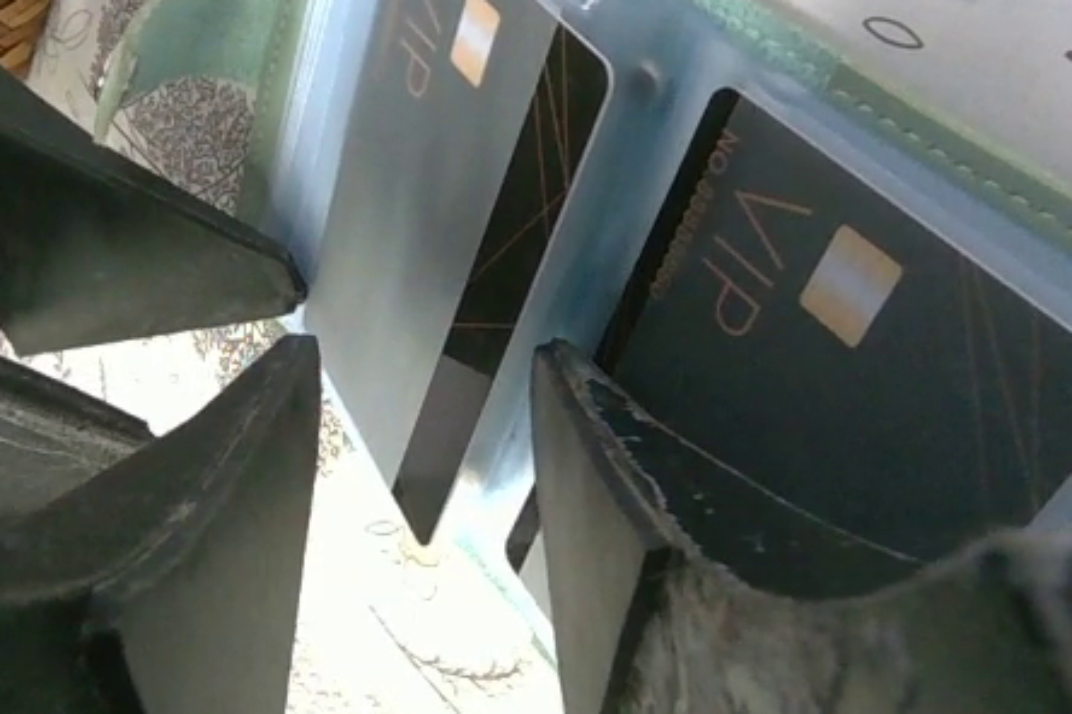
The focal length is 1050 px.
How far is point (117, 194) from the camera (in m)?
0.190
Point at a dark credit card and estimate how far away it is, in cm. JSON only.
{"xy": [877, 401], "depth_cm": 11.0}
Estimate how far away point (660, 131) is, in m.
0.130
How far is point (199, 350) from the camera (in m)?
0.243
